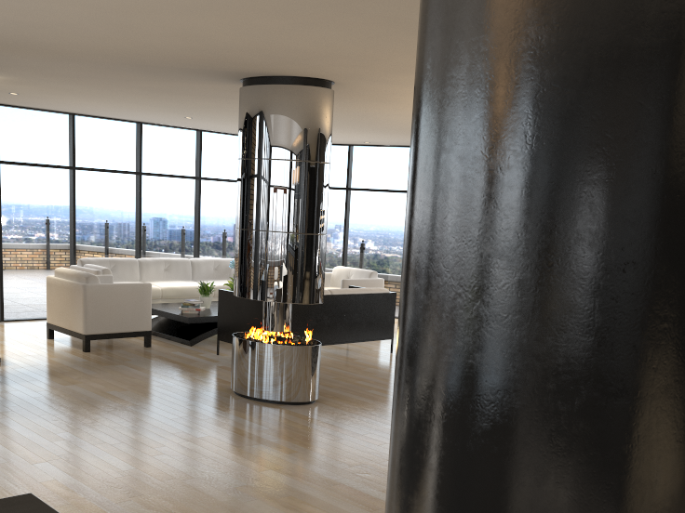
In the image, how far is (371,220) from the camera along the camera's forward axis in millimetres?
13589

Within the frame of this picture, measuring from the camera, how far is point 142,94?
876 cm

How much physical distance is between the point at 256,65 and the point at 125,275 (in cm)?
584

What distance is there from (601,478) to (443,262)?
26.8 inches

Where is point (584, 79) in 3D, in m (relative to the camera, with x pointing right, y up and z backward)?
(0.56, 0.41, -1.97)

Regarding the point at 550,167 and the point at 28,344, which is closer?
the point at 550,167

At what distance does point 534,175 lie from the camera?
2000 millimetres

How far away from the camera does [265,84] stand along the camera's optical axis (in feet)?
23.0

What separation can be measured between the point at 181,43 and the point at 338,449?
2.99 m

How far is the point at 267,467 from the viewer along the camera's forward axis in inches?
209

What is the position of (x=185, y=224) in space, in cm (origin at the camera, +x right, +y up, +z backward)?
(-236, 47, -1261)

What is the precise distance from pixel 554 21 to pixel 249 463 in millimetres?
4060

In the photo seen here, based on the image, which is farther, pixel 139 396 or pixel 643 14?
pixel 139 396

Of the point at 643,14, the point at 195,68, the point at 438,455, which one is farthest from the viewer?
the point at 195,68

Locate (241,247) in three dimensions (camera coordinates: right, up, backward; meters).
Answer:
(-0.88, 0.07, -7.22)

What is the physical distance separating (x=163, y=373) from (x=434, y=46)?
652 cm

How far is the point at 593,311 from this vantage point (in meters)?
1.99

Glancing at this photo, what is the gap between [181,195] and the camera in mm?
12522

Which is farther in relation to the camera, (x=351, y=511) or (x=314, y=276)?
(x=314, y=276)

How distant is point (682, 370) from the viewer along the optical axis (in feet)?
6.73

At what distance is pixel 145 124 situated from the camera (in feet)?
39.5

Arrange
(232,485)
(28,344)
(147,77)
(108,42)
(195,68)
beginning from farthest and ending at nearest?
(28,344), (147,77), (195,68), (108,42), (232,485)

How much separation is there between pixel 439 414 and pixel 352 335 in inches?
293
